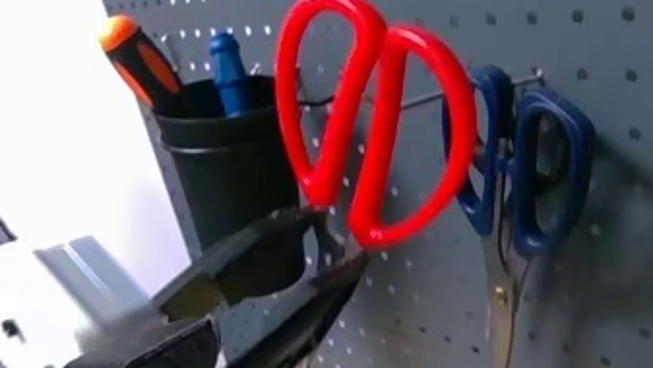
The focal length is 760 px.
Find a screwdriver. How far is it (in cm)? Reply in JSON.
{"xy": [140, 62], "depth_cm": 39.8}
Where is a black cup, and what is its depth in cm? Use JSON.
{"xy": [231, 161], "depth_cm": 42.2}
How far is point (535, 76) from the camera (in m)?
0.349
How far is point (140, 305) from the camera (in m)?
0.231
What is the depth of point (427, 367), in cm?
55.1
